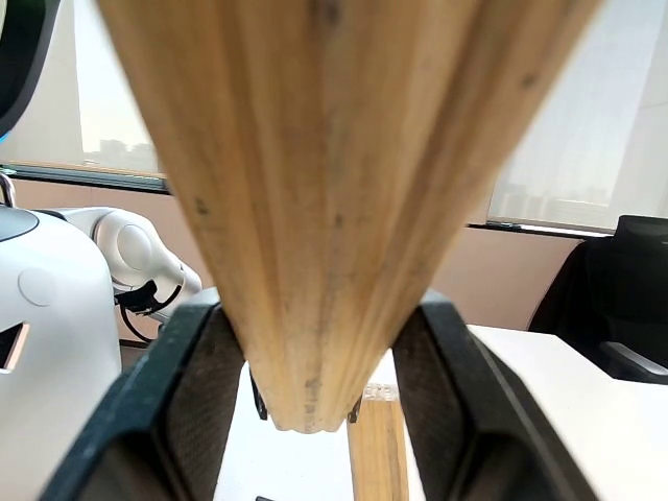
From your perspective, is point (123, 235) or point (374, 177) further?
point (123, 235)

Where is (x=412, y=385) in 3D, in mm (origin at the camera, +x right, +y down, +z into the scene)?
(20, 27, 74)

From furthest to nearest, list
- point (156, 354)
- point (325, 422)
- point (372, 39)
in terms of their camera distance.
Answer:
1. point (325, 422)
2. point (156, 354)
3. point (372, 39)

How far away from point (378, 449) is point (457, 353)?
0.124m

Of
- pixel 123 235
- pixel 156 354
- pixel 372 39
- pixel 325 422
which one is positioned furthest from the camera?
pixel 123 235

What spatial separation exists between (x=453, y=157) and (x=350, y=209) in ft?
0.057

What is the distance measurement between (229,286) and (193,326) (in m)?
0.013

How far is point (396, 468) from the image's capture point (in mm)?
161

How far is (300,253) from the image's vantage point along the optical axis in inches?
2.25

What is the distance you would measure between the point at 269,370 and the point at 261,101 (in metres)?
0.067

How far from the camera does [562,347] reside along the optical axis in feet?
2.557

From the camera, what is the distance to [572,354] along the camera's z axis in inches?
29.59

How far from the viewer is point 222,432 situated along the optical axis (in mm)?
76

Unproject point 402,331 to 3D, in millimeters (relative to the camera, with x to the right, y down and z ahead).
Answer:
(18, 16, 79)

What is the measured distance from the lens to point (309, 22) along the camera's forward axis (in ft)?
0.122

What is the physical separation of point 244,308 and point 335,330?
0.068 ft

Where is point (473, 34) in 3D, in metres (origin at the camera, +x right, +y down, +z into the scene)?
(0.018, -0.028, 0.039)

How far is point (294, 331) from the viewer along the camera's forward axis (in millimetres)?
72

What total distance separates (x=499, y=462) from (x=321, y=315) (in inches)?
1.60

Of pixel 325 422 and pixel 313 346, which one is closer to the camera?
pixel 313 346

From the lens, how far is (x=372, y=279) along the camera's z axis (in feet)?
0.200

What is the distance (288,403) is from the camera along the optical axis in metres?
0.102

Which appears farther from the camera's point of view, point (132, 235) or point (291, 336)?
point (132, 235)
